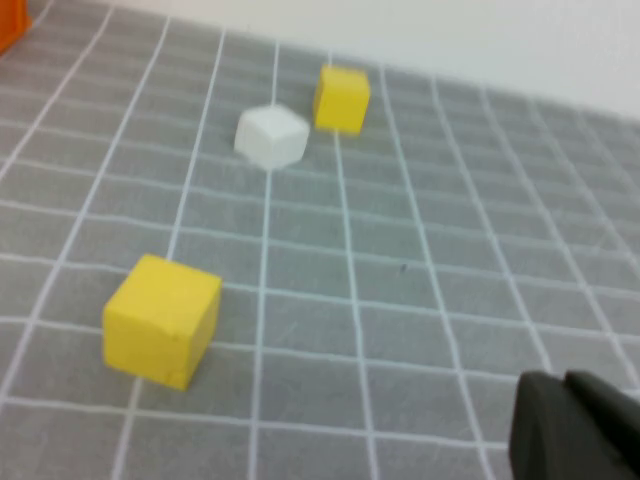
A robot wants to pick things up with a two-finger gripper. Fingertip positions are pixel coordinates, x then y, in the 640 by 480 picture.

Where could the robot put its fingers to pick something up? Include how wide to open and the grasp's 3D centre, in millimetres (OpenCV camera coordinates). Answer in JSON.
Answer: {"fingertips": [[229, 121], [318, 174]], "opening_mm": 80, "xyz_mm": [-29, -74, 408]}

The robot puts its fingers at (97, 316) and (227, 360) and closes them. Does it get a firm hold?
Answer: Yes

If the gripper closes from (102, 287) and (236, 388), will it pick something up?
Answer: Yes

